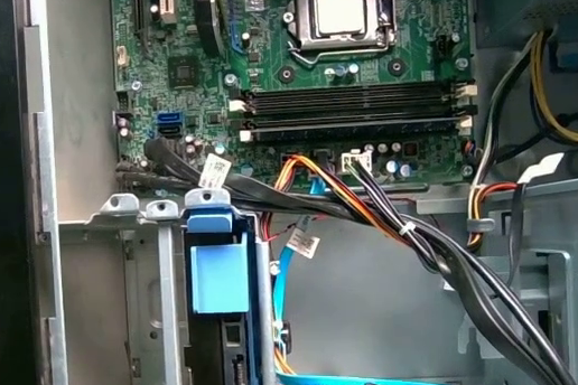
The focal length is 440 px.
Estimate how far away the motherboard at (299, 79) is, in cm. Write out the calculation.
Physical size ≈ 24.3 cm
Edge pixels: (115, 79), (472, 79)
Apparent size = 472 - 115 = 357 px
Distance = focal length * physical size / apparent size = 440 * 24.3 / 357 = 29.9 cm
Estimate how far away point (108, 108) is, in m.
0.297
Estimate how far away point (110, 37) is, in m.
0.313
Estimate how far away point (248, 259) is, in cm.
17.6
